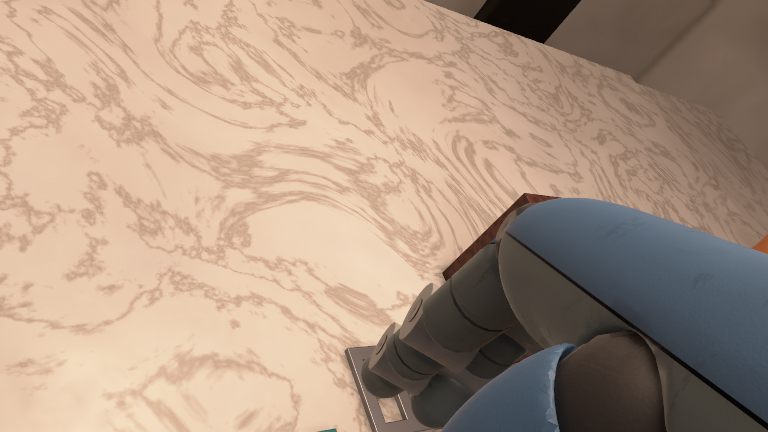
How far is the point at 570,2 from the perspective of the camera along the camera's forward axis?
2.495 meters

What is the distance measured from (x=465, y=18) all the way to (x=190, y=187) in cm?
130.1

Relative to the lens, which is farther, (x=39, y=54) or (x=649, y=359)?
(x=39, y=54)

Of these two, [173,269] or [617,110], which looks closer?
[173,269]

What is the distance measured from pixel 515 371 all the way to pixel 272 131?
1009 millimetres

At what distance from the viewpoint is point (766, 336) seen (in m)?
0.089

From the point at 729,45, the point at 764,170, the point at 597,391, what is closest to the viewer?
the point at 597,391

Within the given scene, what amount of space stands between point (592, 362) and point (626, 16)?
347.8 centimetres

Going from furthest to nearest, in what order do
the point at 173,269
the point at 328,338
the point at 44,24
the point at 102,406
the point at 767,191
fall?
1. the point at 767,191
2. the point at 44,24
3. the point at 328,338
4. the point at 173,269
5. the point at 102,406

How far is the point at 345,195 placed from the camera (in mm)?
1090

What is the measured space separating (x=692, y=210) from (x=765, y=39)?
1757 mm

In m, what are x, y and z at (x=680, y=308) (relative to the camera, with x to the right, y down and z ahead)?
(0.050, 0.016, 0.107)

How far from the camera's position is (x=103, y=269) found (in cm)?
75.5

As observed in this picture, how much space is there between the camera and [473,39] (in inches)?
73.97

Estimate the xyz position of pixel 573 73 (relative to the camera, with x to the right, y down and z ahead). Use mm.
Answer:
(652, -490, 2183)

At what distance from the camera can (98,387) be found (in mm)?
665

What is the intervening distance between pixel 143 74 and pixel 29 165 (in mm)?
278

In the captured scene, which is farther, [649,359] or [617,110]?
[617,110]

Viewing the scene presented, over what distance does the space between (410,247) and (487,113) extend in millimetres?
637

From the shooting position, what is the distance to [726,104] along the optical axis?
3288mm

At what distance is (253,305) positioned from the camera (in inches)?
33.04

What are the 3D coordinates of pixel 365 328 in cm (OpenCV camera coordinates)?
(-2.7, 16.3, 92.0)

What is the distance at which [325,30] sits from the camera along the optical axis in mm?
1424
